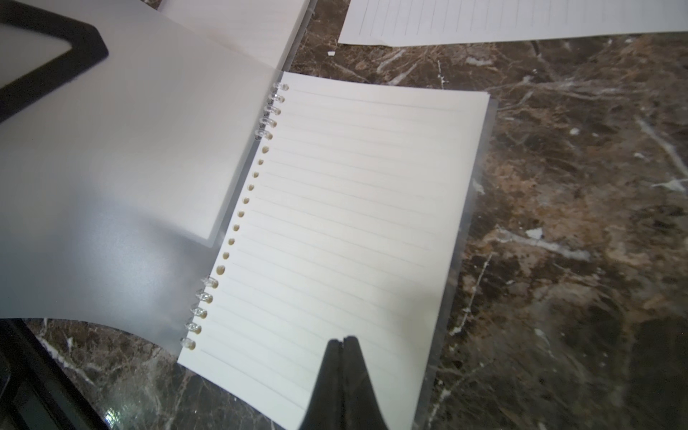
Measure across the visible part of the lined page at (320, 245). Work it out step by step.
Real span ≈ 14.8 cm
Edge pixels: (230, 224), (446, 275)
Span in pixels = √((446 − 230)² + (275 − 224)²) = 222 px
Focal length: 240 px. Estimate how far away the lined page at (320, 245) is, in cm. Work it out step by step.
Depth = focal length × real span / span in pixels = 240 × 14.8 / 222 = 16.0 cm
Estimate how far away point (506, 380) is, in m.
0.116
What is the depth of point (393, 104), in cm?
16.2
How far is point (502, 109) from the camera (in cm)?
14.5
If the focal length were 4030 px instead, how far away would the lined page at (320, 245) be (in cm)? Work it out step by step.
Depth = focal length × real span / span in pixels = 4030 × 14.8 / 222 = 268.7 cm
